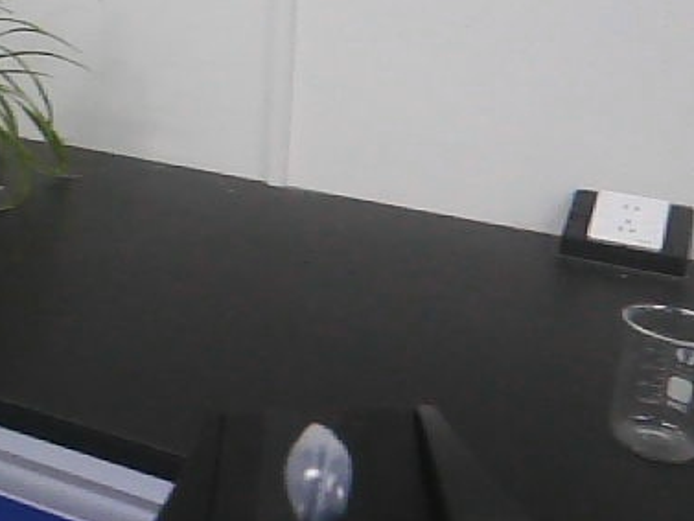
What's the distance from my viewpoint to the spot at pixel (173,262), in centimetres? 96.7 centimetres
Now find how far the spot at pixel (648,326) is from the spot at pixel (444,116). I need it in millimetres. 597 millimetres
